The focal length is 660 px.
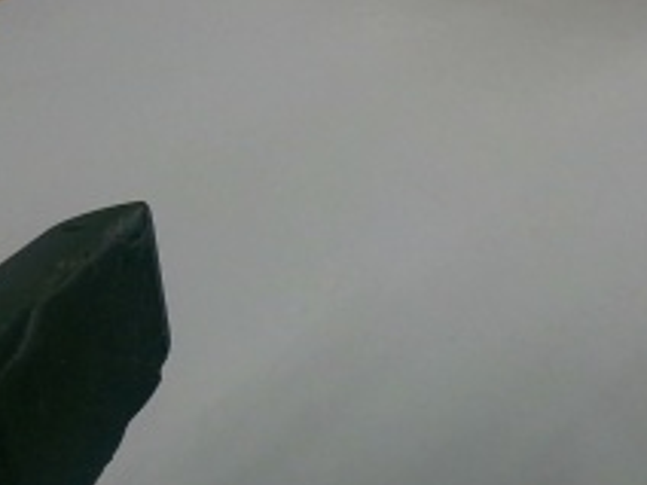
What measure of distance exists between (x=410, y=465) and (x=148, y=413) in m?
0.07

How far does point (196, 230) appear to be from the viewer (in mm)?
214

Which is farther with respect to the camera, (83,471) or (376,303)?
(376,303)

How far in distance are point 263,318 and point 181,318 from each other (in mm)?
24

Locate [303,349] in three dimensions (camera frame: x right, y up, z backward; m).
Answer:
(-0.005, -0.028, -0.172)

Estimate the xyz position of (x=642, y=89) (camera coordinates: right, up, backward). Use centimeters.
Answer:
(10.3, 4.9, -20.3)

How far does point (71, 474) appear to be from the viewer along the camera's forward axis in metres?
0.08

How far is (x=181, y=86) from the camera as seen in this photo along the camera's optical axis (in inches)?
10.76

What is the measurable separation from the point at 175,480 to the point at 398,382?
0.184 ft

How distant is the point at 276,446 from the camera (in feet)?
0.51

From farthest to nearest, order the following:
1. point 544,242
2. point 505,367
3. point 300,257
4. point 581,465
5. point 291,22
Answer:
point 291,22 > point 300,257 > point 544,242 > point 505,367 > point 581,465

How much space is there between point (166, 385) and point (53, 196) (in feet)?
0.33

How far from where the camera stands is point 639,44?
0.22 meters

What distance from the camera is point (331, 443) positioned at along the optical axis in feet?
0.50

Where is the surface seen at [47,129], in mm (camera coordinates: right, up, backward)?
(-106, 44, -276)

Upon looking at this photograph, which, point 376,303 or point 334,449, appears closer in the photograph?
point 334,449

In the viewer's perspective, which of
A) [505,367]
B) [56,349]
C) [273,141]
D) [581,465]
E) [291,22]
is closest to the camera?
[56,349]

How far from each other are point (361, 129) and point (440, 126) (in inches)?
1.08

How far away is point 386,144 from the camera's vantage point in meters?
0.22

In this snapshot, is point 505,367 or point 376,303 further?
point 376,303

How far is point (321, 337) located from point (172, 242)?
0.213 feet

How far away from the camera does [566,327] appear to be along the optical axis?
155 mm

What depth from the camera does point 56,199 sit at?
243mm
